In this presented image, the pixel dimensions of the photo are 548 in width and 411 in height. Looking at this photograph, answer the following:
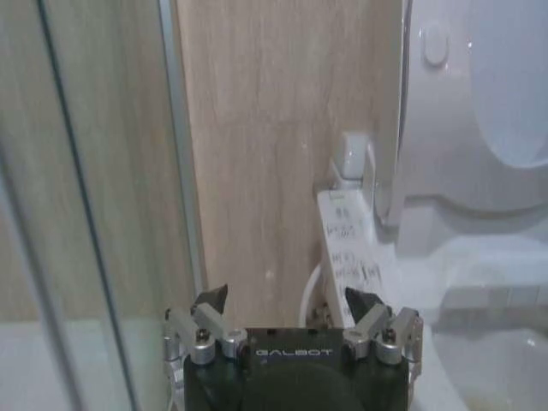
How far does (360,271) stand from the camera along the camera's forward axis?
0.35 m

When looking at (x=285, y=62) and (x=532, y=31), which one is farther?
(x=285, y=62)

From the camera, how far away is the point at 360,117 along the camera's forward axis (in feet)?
2.27

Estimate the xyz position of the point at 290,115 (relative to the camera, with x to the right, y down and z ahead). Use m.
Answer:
(0.035, -0.181, 0.688)

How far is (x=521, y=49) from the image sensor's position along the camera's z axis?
1.345 feet

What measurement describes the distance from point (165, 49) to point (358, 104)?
464mm

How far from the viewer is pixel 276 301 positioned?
31.84 inches

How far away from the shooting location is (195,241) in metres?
0.75

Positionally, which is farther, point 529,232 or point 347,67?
point 347,67

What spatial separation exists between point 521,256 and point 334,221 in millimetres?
248

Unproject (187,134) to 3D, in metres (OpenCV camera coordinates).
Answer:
(-0.220, -0.145, 0.691)

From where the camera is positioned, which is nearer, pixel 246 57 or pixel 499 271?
pixel 499 271

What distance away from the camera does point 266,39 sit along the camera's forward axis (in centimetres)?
65.2

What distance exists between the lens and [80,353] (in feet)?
1.30

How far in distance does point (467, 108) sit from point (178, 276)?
68.8 centimetres

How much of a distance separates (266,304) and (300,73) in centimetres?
48.2

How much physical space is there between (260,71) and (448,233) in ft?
1.58

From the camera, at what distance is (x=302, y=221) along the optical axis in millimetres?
754

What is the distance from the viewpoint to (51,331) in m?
0.35

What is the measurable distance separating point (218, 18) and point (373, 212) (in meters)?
0.49

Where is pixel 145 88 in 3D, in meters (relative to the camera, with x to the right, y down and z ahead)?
(-0.283, -0.201, 0.597)
